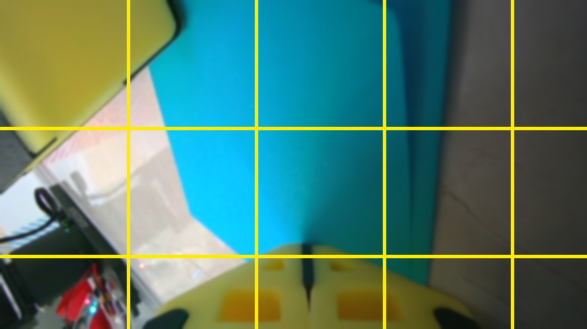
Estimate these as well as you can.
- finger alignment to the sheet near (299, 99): 2 mm to the left; 44 mm up.
